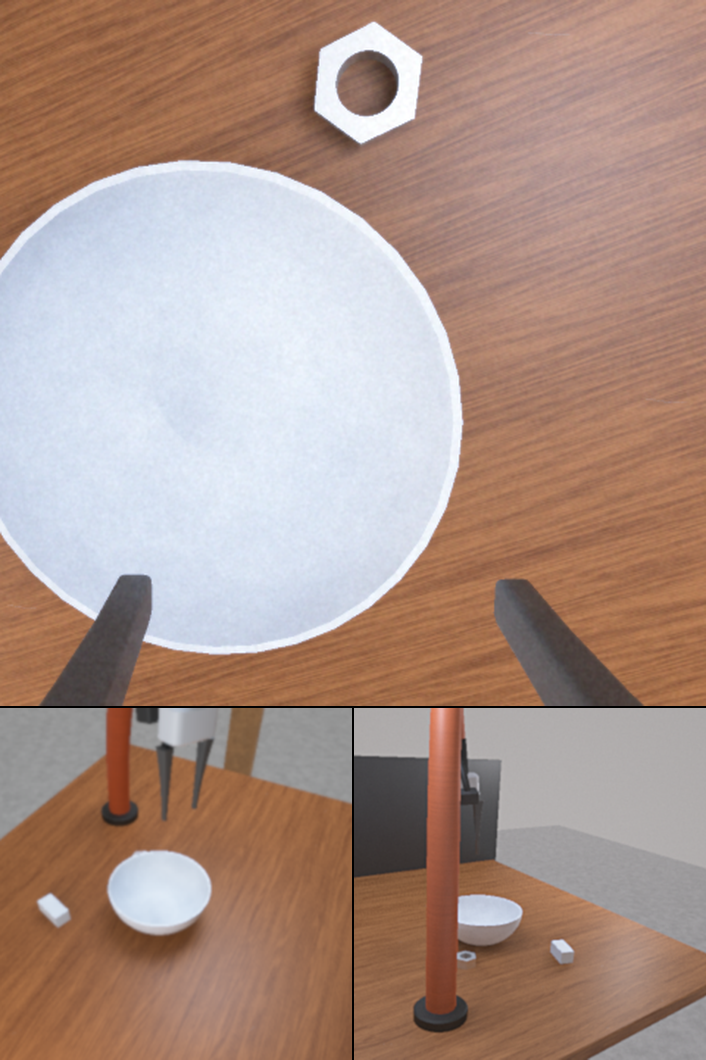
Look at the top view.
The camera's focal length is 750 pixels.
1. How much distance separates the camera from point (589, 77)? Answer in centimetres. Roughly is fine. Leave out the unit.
31
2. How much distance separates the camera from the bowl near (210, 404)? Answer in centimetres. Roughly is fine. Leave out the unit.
33
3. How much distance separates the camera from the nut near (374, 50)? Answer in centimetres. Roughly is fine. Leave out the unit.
29
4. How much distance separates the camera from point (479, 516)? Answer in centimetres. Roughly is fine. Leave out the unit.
35
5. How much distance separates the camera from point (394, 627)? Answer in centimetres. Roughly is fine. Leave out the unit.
36
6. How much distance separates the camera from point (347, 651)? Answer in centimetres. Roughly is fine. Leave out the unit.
36
